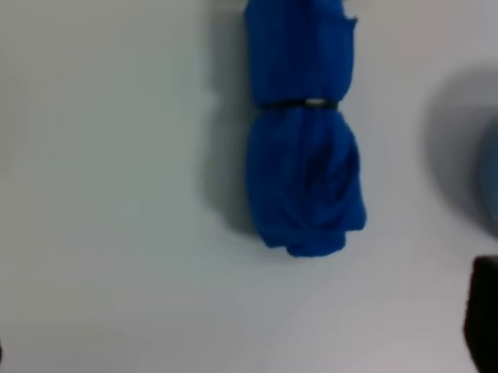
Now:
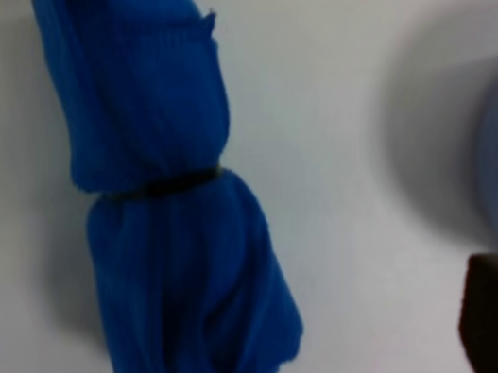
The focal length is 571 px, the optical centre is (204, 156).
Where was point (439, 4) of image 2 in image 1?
[452, 68]
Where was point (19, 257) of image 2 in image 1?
[194, 147]
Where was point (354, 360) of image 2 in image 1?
[377, 265]
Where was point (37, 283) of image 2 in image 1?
[201, 165]
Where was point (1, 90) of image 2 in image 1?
[204, 53]
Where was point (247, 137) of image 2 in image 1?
hidden
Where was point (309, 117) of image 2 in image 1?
[370, 112]
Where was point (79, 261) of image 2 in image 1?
[227, 159]
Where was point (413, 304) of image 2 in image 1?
[417, 241]
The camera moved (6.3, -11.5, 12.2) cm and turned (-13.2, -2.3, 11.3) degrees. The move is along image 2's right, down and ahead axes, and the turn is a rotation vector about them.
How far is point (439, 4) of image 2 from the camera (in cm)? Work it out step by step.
Same point in image 1: (452, 68)
Lens distortion: small
With the camera's turn undone = (452, 68) rotated by (13.2, 2.3, -11.3) degrees = (462, -132)
Disparity in y = -132 - 4 = -136 px
Pixels from centre = -132 - 156 = -288 px
Depth = (focal length * move down - pixels from centre * move ahead) / disparity = (571 * (-11.5) - (-288) * 12.2) / (-136) = (-6566.5 - (-3513.6)) / (-136) = -3052.9 / (-136) = 22.4 cm
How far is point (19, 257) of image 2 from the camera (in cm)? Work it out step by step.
Same point in image 1: (194, 147)
Lens distortion: small
With the camera's turn undone = (194, 147) rotated by (13.2, 2.3, -11.3) degrees = (202, 13)
Disparity in y = 13 - 257 = -244 px
Pixels from centre = 13 - 156 = -143 px
Depth = (focal length * move down - pixels from centre * move ahead) / disparity = (571 * (-11.5) - (-143) * 12.2) / (-244) = (-6566.5 - (-1744.6)) / (-244) = -4821.9 / (-244) = 19.8 cm
